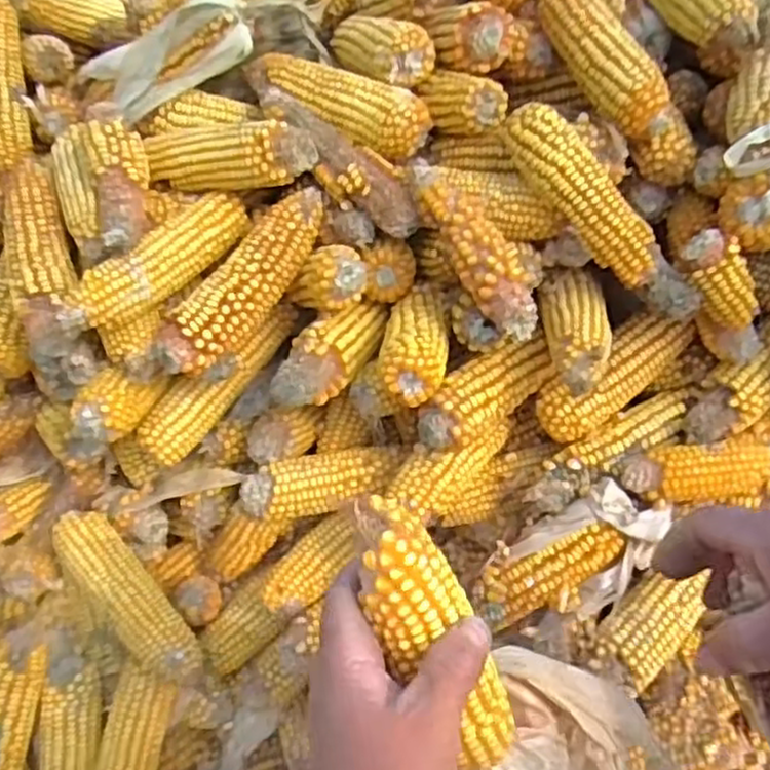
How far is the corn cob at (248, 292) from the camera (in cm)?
57.9
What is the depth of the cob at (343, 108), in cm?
62.2
